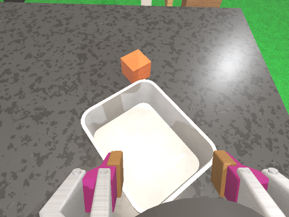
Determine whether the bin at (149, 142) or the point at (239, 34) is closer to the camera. The bin at (149, 142) is nearer the lens.
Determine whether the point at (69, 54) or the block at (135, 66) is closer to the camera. The block at (135, 66) is nearer the lens.
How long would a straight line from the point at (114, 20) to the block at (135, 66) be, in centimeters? About 19.1 centimeters apart.
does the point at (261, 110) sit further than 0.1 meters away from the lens yes
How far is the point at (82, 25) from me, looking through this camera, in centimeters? About 41.5 centimeters.
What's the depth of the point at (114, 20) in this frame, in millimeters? 429 millimeters from the camera.
